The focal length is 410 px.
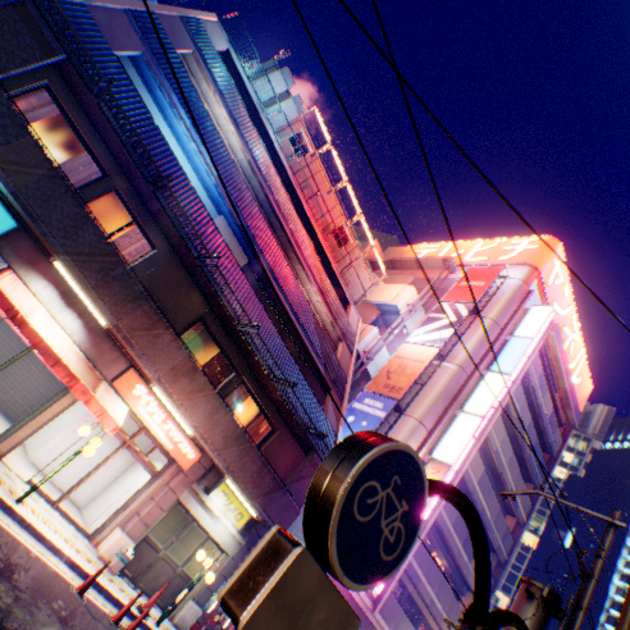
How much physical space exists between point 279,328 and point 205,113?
9.26 m

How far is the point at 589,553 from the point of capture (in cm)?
6064

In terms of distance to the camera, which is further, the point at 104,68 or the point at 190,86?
the point at 190,86

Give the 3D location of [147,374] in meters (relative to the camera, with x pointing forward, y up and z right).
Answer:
(12.50, -1.81, -5.15)

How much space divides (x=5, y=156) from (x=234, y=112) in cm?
1048

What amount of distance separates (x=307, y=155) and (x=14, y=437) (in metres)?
19.5

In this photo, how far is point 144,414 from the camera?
12.9 m

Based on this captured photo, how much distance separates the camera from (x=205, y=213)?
44.5 ft

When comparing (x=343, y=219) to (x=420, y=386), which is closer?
(x=420, y=386)

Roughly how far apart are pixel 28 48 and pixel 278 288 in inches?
423

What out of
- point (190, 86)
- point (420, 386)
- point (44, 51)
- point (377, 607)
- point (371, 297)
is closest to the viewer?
point (44, 51)

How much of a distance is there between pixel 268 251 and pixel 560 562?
69.4 metres

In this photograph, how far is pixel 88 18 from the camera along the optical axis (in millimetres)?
10934

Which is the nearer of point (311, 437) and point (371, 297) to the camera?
point (311, 437)

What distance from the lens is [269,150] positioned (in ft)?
71.6

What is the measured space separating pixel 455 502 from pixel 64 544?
1201 centimetres

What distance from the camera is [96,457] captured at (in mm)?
15183

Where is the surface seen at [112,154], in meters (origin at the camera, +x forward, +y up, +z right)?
(11.89, 4.80, -6.05)

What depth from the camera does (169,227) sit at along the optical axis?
12.5m

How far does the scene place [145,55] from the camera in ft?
42.3

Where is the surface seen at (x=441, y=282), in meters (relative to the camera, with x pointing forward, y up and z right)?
(30.11, 2.43, 9.16)

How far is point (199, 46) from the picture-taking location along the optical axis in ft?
53.3

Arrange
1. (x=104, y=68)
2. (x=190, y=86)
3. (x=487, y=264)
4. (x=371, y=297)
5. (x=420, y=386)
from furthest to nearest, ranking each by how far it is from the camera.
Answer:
(x=487, y=264) → (x=371, y=297) → (x=420, y=386) → (x=190, y=86) → (x=104, y=68)
